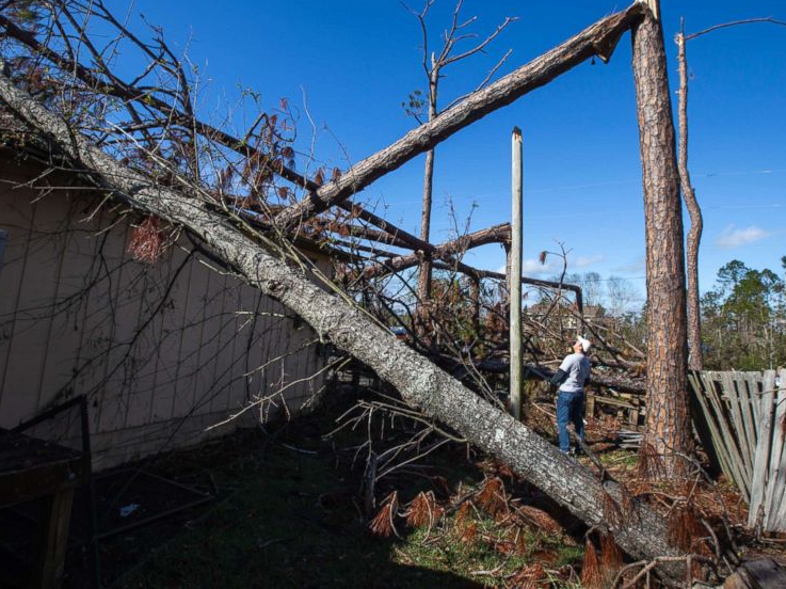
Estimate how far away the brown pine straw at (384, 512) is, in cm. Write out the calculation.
Edge pixels: (390, 492), (388, 537)
Real size ≈ 30.0 cm
Size in pixels = √((390 − 388)² + (537 − 492)²) = 45 px
Focal length ≈ 510 px
Distance from the camera = focal length × real size / size in pixels = 510 × 30.0 / 45 = 340.0 cm
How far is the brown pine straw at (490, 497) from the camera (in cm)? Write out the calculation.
Edge pixels: (494, 476), (494, 517)
Real size ≈ 28.1 cm
Size in pixels = 517 − 476 = 41 px
Distance from the camera = focal length × real size / size in pixels = 510 × 28.1 / 41 = 349.5 cm
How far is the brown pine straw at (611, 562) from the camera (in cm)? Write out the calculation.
Edge pixels: (608, 535), (610, 588)
Real size ≈ 30.4 cm
Size in pixels = √((610 − 608)² + (588 − 535)²) = 53 px
Distance from the camera = focal length × real size / size in pixels = 510 × 30.4 / 53 = 292.5 cm
